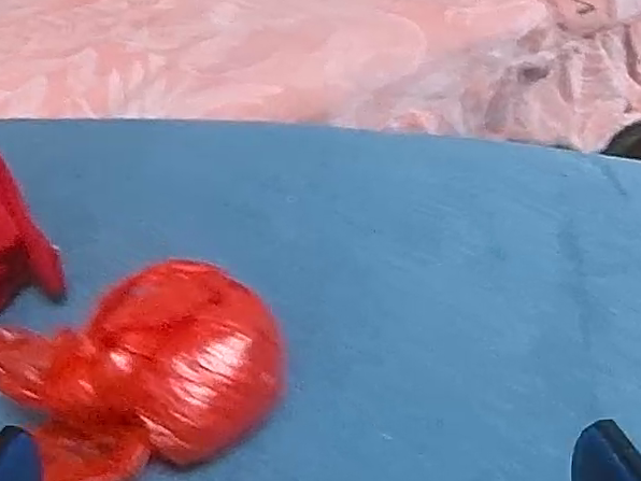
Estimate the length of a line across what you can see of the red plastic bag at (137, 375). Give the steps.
Physical size: about 4.7 cm
Edge pixels: (107, 295), (171, 462)
Apparent size = sqrt((171 - 107)^2 + (462 - 295)^2) = 179 px
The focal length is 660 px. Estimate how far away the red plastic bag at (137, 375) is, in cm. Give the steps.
Distance = focal length * physical size / apparent size = 660 * 4.7 / 179 = 17.3 cm
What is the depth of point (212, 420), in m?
0.161
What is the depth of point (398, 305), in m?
0.216
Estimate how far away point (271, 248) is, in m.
0.244
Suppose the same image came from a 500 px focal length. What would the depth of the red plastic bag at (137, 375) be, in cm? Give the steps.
Distance = focal length * physical size / apparent size = 500 * 4.7 / 179 = 13.1 cm
